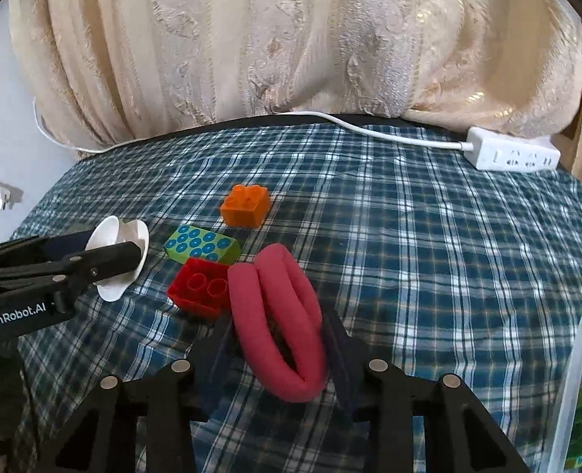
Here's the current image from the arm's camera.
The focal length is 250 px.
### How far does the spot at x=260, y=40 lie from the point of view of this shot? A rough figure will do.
Looks like 29 centimetres.

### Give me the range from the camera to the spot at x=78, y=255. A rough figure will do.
Roughly 10 centimetres from the viewpoint.

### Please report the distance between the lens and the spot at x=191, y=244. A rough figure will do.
Depth: 18 centimetres.

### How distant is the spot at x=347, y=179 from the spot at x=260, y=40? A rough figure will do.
Close to 26 centimetres.

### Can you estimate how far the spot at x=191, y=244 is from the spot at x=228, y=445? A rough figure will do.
Straight line: 14 centimetres.

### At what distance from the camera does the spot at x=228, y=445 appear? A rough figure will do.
9 centimetres, roughly.

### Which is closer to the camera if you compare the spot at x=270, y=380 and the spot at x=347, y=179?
The spot at x=270, y=380 sits closer.

